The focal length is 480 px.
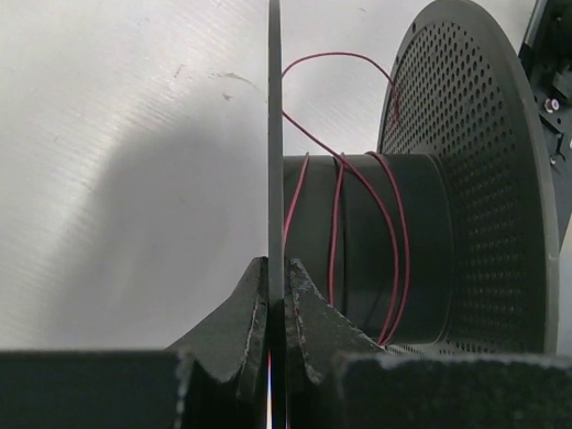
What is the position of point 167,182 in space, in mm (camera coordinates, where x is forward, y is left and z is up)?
(306, 76, 21)

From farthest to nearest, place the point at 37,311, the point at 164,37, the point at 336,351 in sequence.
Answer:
the point at 164,37, the point at 37,311, the point at 336,351

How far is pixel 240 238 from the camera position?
32.7cm

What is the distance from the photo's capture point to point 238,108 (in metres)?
0.330

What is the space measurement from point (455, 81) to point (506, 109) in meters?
0.036

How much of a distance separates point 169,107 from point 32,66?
0.266 ft

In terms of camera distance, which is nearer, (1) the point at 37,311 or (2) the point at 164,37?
(1) the point at 37,311

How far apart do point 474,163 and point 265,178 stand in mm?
200

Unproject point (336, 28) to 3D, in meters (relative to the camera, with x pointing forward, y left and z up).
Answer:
(0.368, -0.039, 0.144)

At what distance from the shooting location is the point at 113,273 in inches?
11.39

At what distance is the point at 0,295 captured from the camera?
0.859ft

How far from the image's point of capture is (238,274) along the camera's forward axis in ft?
1.069

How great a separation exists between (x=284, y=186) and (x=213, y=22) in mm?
199

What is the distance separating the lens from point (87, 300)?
0.282m

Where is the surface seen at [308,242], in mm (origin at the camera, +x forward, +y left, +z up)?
(166, -8, -10)

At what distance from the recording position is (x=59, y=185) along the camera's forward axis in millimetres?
277

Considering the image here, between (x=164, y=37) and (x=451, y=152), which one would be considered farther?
(x=164, y=37)

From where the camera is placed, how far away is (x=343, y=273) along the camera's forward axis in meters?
0.167

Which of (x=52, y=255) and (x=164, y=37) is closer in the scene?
(x=52, y=255)

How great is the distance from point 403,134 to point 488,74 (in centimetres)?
7.6

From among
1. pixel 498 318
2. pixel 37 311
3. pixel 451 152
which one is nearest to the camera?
pixel 498 318

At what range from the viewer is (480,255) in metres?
0.148

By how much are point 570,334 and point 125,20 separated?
502 millimetres
